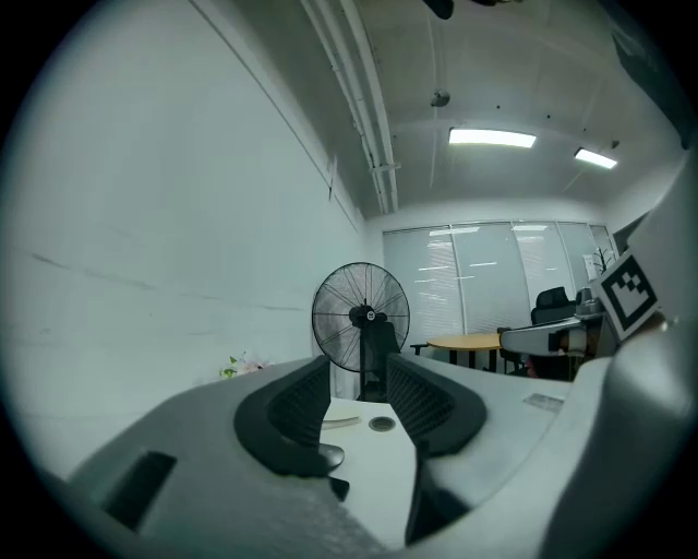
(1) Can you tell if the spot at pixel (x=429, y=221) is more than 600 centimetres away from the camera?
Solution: No
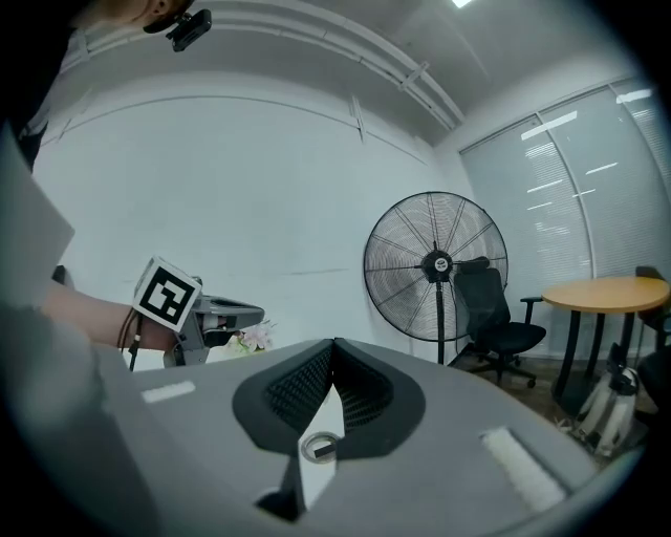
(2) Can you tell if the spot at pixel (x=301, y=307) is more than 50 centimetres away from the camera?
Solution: Yes
